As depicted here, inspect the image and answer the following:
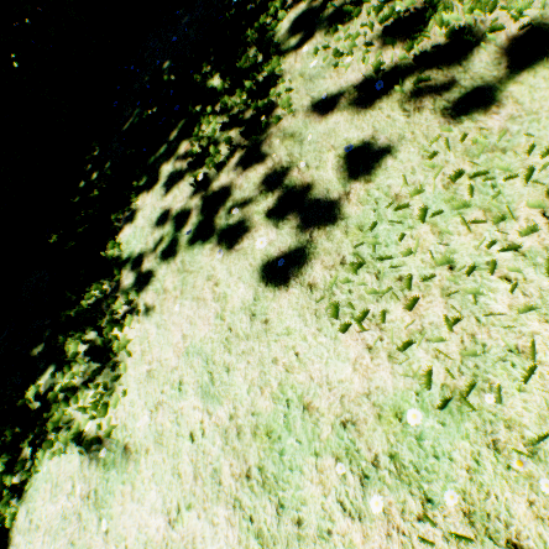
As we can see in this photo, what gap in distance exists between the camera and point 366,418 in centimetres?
225

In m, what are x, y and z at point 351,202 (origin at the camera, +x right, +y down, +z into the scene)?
(0.58, -0.55, 2.88)

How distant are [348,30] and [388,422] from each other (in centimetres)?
334

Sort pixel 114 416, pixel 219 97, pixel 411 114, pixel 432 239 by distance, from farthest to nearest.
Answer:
1. pixel 219 97
2. pixel 114 416
3. pixel 411 114
4. pixel 432 239

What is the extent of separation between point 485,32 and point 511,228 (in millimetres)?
1536

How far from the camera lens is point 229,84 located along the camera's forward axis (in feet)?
15.2

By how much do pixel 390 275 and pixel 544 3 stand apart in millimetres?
2108

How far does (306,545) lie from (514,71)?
3.12 meters

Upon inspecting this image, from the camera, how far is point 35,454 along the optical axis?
179 inches

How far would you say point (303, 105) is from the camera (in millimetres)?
3597

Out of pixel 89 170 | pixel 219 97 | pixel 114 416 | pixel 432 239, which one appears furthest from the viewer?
pixel 89 170

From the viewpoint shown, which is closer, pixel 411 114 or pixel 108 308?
pixel 411 114

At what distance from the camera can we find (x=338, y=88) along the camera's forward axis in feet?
11.0

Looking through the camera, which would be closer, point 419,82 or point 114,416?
point 419,82

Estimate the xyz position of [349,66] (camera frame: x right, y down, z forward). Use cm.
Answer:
(66, -184, 333)

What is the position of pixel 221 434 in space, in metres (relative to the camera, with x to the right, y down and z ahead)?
(-0.35, 1.11, 2.89)

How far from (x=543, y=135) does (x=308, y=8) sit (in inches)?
123

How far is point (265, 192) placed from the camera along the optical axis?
11.7ft

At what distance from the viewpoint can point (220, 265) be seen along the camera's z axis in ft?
11.8

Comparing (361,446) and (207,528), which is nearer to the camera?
(361,446)

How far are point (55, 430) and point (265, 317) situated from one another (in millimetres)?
2946

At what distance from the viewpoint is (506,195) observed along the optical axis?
2.15 metres

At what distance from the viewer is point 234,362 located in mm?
3041
